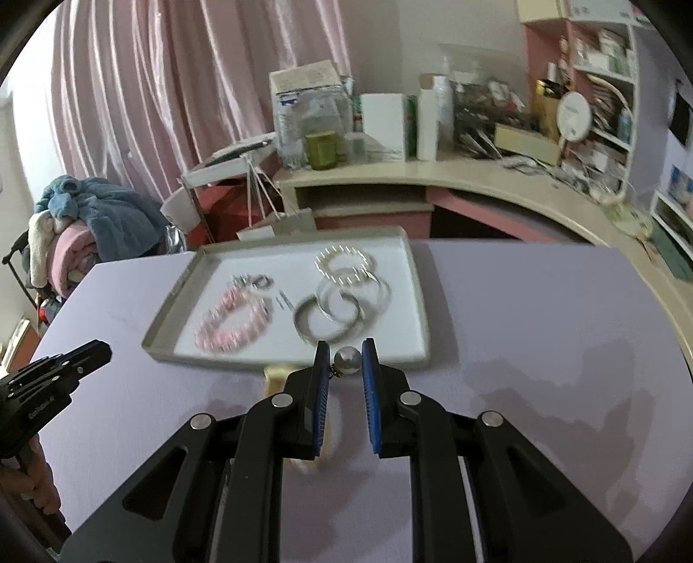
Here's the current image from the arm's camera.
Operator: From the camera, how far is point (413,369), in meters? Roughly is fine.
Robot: 0.22 meters
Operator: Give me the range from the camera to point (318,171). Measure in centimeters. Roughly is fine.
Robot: 63 centimeters
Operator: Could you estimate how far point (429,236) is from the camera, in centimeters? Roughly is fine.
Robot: 72 centimeters
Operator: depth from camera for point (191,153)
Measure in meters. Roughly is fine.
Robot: 0.85 meters
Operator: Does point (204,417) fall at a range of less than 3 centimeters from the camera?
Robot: no
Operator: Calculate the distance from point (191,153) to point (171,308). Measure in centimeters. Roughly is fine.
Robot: 87 centimeters
